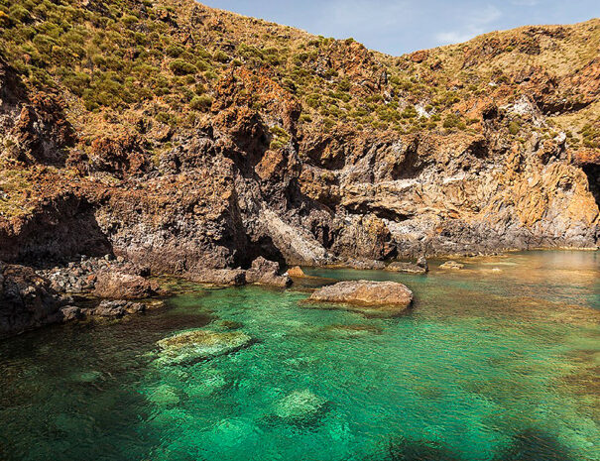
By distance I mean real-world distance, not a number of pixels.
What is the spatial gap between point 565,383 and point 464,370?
2.35 meters

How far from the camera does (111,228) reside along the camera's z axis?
22328mm

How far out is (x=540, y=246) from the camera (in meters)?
53.7

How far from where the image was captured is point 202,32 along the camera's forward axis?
64.5m

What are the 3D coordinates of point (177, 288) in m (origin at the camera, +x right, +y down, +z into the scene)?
(-6.67, 3.17, 18.84)

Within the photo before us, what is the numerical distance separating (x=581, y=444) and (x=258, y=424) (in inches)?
243

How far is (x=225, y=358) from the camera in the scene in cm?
1033

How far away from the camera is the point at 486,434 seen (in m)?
6.86

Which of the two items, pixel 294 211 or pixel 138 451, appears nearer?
pixel 138 451

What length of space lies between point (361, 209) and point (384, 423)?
1641 inches

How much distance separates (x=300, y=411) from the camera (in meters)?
7.68

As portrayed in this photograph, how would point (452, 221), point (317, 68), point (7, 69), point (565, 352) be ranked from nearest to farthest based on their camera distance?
1. point (565, 352)
2. point (7, 69)
3. point (452, 221)
4. point (317, 68)

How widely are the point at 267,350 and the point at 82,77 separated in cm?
3520

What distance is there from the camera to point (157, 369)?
9406mm

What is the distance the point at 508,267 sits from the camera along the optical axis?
104ft

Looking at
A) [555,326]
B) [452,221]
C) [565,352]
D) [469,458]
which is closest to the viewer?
[469,458]

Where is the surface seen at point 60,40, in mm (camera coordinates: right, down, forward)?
(-25858, -20516, 37438)

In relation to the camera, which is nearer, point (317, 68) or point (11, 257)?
point (11, 257)

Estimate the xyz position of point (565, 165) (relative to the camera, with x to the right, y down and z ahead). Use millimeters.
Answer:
(44150, -10873, 57719)

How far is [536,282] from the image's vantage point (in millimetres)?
24234

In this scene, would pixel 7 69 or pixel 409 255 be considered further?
pixel 409 255

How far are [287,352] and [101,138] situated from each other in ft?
76.8

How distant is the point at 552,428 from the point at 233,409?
6612 mm
